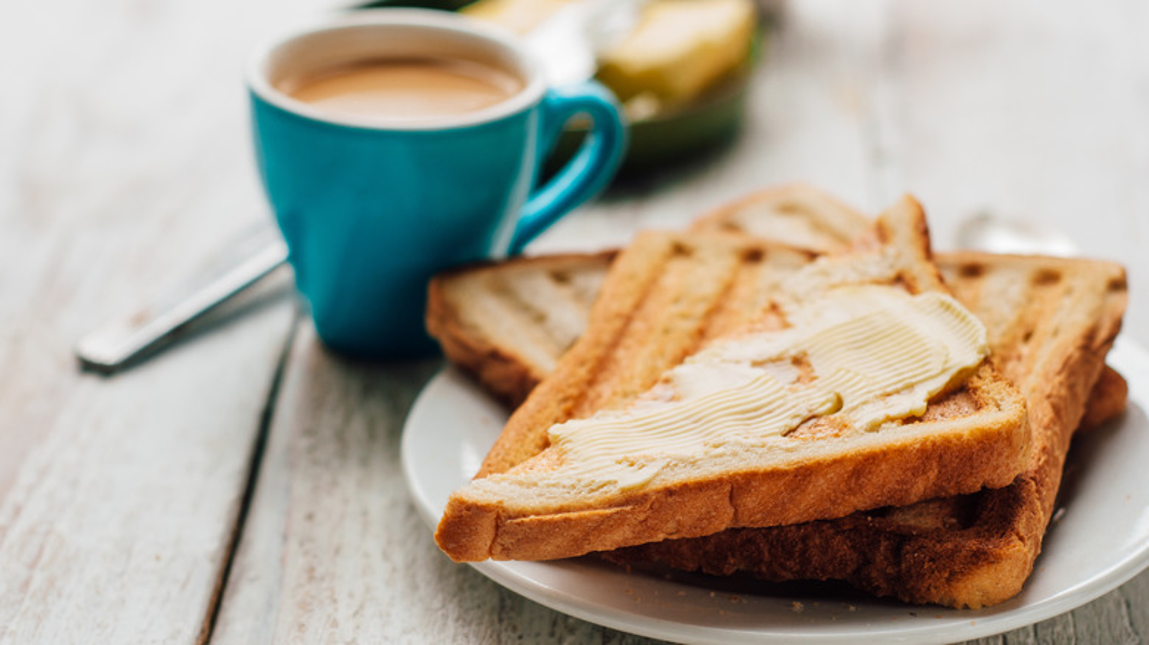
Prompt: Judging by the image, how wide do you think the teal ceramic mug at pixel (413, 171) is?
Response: about 0.086 m

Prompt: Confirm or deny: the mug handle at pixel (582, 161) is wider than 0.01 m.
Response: yes

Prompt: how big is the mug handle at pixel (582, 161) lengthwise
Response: about 0.051 m

